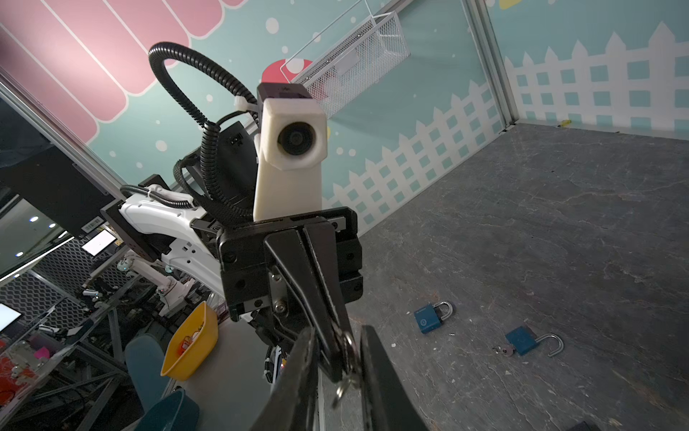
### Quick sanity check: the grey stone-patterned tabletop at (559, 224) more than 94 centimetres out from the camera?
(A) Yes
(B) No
B

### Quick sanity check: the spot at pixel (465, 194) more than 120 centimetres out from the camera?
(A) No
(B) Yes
A

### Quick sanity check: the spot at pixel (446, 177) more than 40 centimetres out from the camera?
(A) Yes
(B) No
A

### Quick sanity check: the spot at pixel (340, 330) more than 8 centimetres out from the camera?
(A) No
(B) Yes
B

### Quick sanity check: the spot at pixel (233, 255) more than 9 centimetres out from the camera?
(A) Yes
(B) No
A

